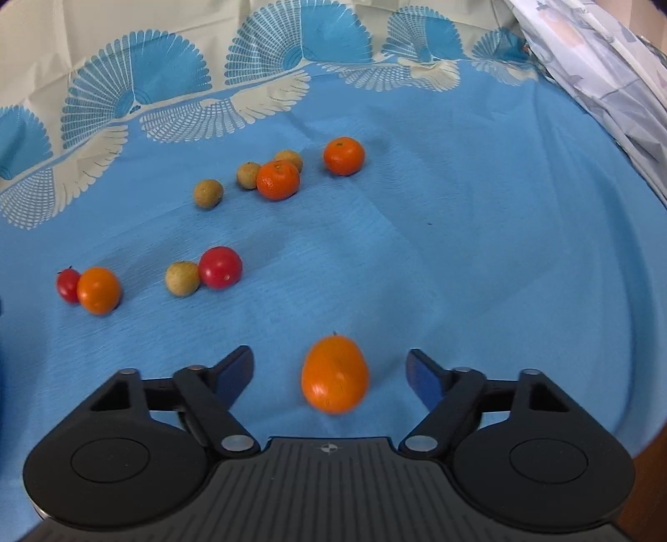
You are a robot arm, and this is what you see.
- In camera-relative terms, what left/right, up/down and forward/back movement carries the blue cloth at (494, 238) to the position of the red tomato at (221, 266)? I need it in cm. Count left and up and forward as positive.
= 20.0, -2.3, -2.1
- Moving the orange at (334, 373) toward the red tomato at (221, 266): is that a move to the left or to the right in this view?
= left
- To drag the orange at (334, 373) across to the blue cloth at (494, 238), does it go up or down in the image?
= up
